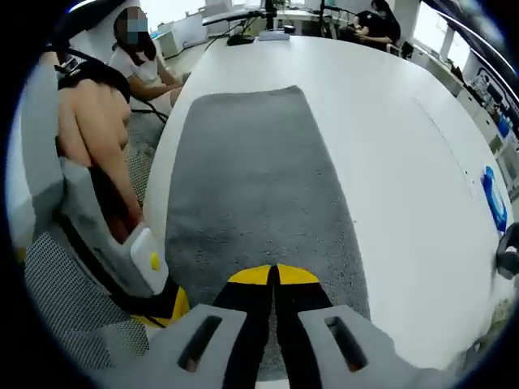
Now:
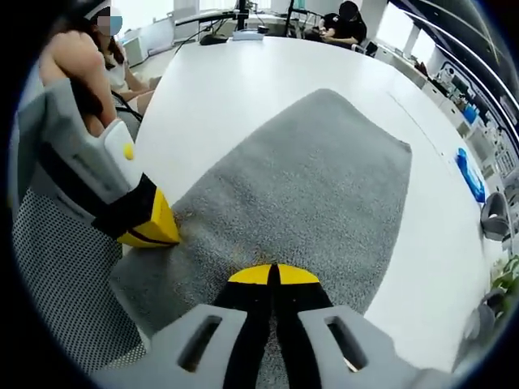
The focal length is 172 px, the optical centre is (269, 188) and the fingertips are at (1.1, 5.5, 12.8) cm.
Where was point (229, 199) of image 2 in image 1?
[233, 206]
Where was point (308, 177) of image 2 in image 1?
[312, 187]
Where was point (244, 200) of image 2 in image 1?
[247, 207]
